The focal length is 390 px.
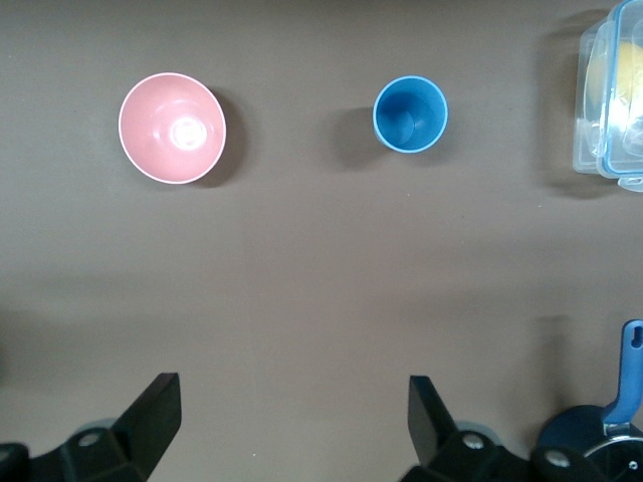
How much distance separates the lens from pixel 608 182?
545 mm

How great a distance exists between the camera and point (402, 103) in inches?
19.96

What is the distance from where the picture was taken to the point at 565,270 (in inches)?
22.32

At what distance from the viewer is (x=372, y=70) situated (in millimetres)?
522

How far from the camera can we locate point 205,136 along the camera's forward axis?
1.730 feet

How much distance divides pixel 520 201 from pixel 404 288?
0.678ft

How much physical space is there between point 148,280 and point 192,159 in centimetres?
19.2

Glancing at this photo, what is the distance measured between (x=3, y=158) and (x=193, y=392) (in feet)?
1.42

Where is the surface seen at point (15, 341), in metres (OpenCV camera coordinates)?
(-0.471, 0.152, 0.588)

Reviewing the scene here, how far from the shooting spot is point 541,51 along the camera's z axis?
0.52 m

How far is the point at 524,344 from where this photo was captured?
0.59 meters

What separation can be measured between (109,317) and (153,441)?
529 mm

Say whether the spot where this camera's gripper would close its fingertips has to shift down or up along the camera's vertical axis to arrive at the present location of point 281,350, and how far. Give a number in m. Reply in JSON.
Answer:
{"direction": "down", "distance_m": 0.104}

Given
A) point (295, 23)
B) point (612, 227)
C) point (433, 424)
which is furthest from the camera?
point (612, 227)

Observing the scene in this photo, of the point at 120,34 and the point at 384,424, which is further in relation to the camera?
the point at 384,424

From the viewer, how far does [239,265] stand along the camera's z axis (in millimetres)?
566

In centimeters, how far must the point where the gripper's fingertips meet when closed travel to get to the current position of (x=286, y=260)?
40.5

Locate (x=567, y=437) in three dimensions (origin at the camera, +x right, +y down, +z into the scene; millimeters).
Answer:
(358, 287, 566)

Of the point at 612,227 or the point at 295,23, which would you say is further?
the point at 612,227

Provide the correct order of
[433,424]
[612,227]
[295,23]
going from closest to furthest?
[433,424]
[295,23]
[612,227]

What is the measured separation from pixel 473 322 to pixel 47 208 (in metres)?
0.65

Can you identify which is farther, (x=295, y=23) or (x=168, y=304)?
(x=168, y=304)

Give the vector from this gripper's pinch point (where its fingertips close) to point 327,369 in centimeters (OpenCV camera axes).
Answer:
(1.5, 13.3, 42.9)

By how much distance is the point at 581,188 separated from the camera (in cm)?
54.7

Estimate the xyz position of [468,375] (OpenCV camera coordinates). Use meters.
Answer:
(0.222, 0.204, 0.595)

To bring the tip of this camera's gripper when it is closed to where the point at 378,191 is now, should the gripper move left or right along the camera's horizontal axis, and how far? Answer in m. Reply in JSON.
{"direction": "right", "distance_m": 0.087}

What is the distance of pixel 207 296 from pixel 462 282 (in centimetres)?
37.6
